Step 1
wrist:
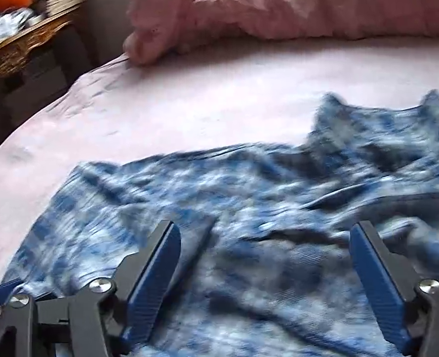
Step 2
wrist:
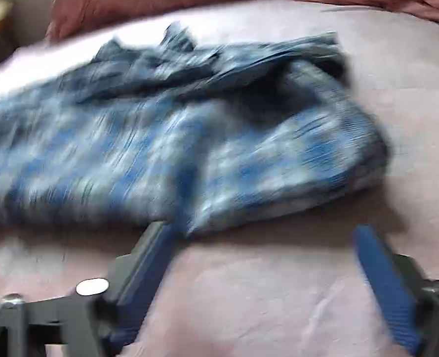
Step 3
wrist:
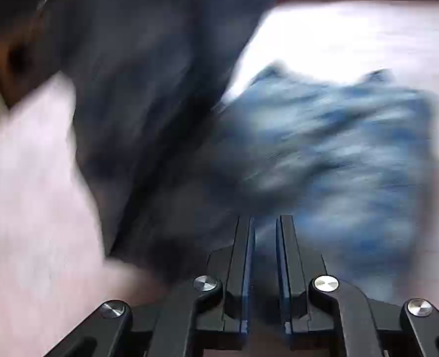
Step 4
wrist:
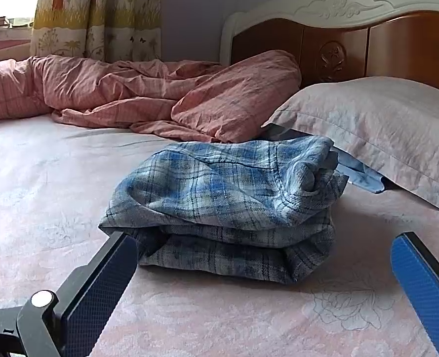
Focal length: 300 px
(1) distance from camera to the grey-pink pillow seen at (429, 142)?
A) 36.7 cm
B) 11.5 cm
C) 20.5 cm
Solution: A) 36.7 cm
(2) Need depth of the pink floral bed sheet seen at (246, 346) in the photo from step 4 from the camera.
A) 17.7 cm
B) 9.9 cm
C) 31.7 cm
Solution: A) 17.7 cm
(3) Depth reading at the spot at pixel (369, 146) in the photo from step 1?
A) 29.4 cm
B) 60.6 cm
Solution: A) 29.4 cm
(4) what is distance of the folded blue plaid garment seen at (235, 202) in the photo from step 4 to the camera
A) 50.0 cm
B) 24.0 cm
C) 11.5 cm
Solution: B) 24.0 cm
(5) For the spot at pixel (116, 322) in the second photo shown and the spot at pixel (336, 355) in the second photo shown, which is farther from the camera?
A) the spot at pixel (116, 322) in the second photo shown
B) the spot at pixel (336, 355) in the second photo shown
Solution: B) the spot at pixel (336, 355) in the second photo shown
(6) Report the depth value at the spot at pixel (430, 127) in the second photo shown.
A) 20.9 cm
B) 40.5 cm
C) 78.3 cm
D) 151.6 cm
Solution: A) 20.9 cm
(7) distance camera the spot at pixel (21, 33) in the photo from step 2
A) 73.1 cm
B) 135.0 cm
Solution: B) 135.0 cm
